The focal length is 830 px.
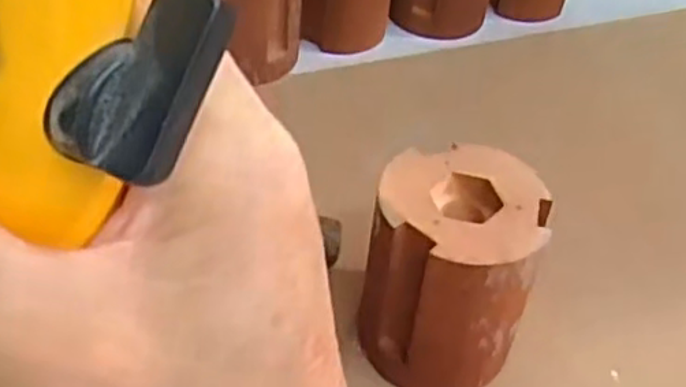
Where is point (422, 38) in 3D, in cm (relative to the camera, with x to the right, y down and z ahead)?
(6.1, -11.7, 62.7)

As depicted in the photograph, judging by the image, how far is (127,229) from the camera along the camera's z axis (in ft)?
0.449

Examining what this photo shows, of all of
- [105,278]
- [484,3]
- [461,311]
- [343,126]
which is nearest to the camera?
[105,278]

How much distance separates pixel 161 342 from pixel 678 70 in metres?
0.558

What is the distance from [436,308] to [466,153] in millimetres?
76

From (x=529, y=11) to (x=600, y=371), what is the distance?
12.53 inches

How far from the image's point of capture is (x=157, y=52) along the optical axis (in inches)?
4.73

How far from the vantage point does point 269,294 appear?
0.140 metres

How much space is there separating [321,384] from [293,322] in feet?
0.052

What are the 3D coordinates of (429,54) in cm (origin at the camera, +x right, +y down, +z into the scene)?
(6.6, -10.5, 62.5)

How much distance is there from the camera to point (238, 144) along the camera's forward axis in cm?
13.7

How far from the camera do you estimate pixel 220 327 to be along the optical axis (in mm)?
135

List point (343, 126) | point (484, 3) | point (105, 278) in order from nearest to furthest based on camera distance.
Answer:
point (105, 278) → point (343, 126) → point (484, 3)

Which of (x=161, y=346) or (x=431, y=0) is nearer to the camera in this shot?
(x=161, y=346)

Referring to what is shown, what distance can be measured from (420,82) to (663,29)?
0.653 feet

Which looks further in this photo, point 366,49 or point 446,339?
point 366,49

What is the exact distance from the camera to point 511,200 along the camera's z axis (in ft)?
1.207

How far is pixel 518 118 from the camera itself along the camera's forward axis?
23.26 inches

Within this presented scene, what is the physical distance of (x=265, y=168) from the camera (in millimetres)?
139

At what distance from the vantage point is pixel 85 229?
5.37 inches

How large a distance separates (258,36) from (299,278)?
42.2 cm

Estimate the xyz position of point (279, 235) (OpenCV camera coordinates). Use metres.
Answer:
(-0.011, 0.007, 0.141)

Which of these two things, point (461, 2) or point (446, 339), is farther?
point (461, 2)
